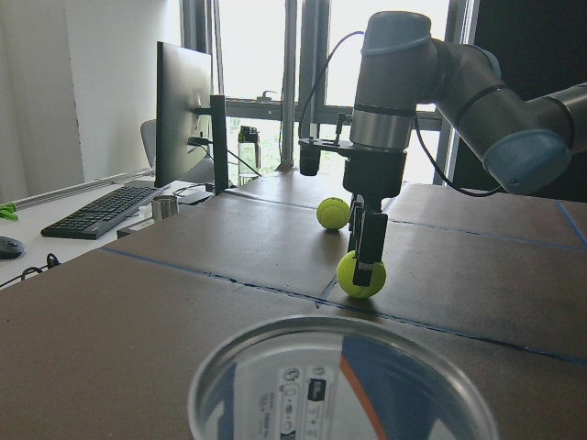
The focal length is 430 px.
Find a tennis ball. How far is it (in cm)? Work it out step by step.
Position in the image: (333, 213)
Edge pixels: (333, 197), (333, 229)
Span in the image = 229 - 197 = 32 px
Actual span ≈ 6.3 cm
Distance = focal length × actual span / span in the image = 430 × 6.3 / 32 = 84.7 cm
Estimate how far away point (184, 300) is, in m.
0.57
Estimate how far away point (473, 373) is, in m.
0.45
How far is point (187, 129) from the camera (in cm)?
111.8
